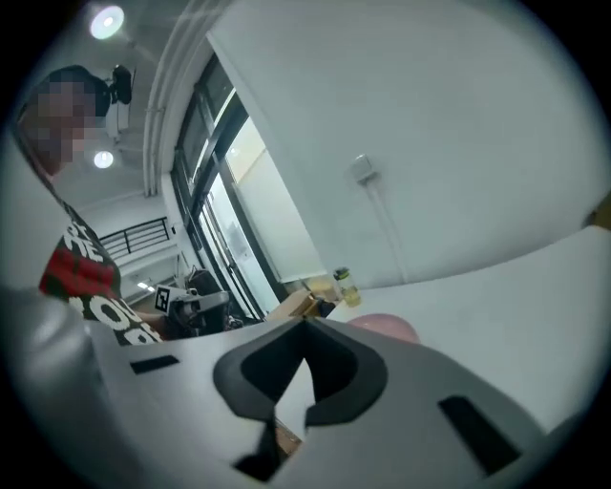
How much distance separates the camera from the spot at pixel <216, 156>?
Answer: roughly 143.7cm
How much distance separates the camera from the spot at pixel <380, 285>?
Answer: roughly 63.2cm
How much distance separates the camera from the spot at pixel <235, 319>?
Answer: roughly 246.7cm
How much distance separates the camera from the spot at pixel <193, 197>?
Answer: roughly 204.2cm
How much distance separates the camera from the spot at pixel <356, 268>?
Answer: roughly 67.7cm
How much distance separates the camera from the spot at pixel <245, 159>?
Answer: roughly 132.1cm
